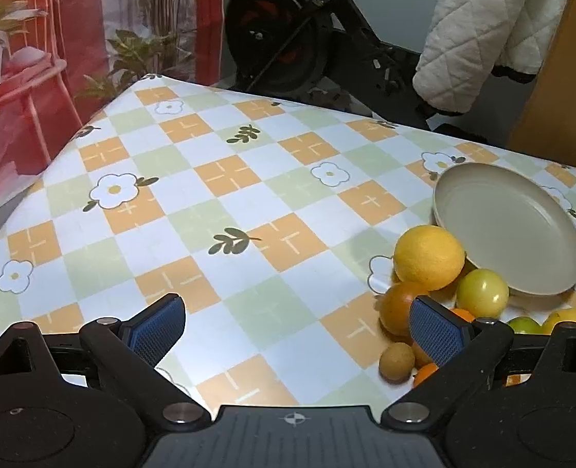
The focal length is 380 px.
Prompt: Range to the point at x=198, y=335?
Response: It's 28.5 cm away.

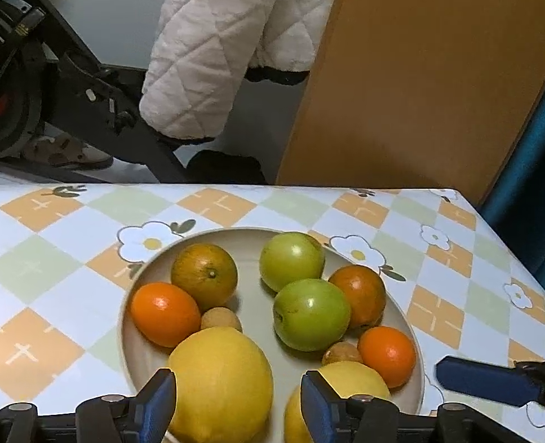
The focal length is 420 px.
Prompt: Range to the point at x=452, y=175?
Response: It's 58.8 cm away.

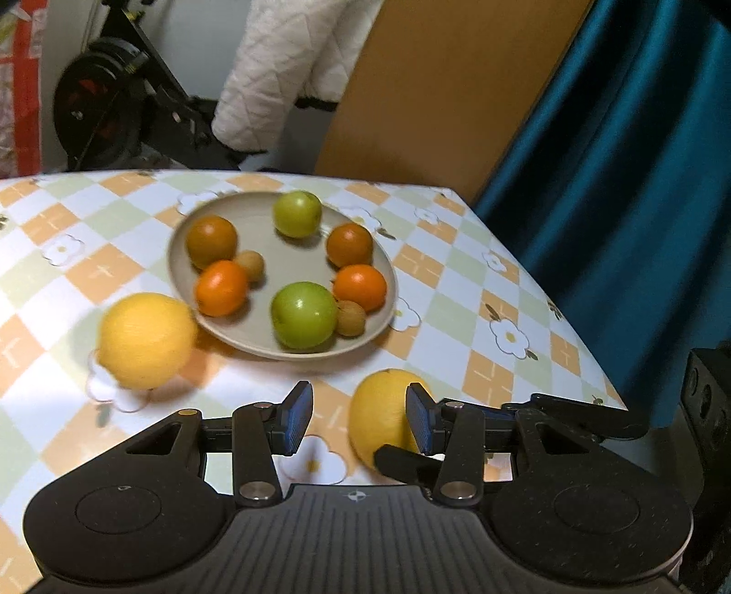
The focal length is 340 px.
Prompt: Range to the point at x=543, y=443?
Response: It's 8.2 cm away.

